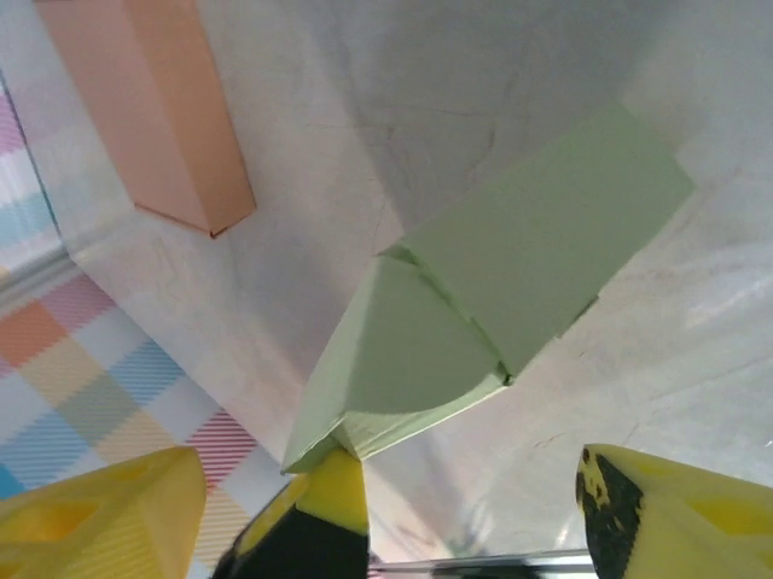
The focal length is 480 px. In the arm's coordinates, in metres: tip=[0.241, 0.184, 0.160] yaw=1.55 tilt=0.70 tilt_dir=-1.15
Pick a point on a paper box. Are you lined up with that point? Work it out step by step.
Paper box: pixel (135, 54)
Going straight down, the gripper lands at: (429, 417)
Gap right in the picture: about -0.248 m
Gap up in the picture: about 0.014 m
Picture right, in the arm's axes = (cos(yaw), sin(yaw)) = (cos(1.55), sin(1.55)) = (0.021, 1.000)
Picture up, in the arm's axes = (-sin(yaw), cos(yaw)) = (-1.000, 0.021)
Move = gap right * picture right + gap up * picture up = -0.248 * (0.021, 1.000) + 0.014 * (-1.000, 0.021) = (-0.019, -0.248) m
Target = tip + move = (0.241, 0.184) + (-0.019, -0.248) = (0.222, -0.064) m
Length of the move = sqrt((-0.019)^2 + (-0.248)^2) = 0.249 m
Lined up (within 0.02 m)? 0.249 >= 0.02, so no
